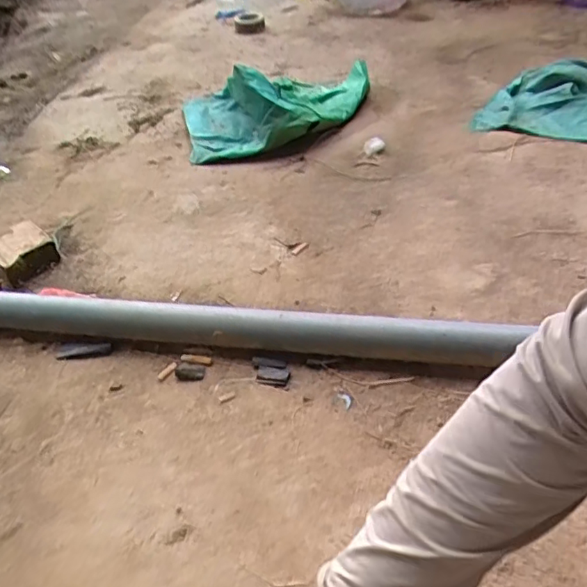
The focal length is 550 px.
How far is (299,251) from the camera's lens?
1067 mm

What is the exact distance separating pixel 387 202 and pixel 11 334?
0.76 meters

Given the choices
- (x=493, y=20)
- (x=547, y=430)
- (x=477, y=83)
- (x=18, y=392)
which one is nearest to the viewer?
(x=547, y=430)

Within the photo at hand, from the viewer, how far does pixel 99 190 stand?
1.31 meters

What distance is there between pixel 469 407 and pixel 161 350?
0.63 m

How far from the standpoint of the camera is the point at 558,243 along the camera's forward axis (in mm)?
1003

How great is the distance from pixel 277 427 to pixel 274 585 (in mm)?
211

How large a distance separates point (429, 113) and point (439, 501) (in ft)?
4.27

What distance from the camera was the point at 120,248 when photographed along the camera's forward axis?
1128mm

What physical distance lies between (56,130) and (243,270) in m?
0.92

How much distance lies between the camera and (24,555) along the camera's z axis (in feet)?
2.16

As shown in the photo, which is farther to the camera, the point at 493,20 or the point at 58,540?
the point at 493,20

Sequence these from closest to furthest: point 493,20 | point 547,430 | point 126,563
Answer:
point 547,430 → point 126,563 → point 493,20

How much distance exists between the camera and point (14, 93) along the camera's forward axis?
1845mm

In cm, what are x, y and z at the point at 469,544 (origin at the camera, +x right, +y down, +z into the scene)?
(10.4, 14.9, 32.7)

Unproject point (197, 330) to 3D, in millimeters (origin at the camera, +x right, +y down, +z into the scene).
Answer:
(-151, 58, 864)

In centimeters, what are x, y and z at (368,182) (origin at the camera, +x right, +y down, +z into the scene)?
(16.8, -24.7, 122.5)

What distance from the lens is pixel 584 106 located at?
51.67 inches

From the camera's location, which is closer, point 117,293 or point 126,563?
point 126,563

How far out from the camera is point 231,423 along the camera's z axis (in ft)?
2.56

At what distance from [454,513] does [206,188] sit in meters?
1.07

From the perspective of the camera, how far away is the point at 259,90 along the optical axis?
53.23 inches

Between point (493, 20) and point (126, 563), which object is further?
point (493, 20)
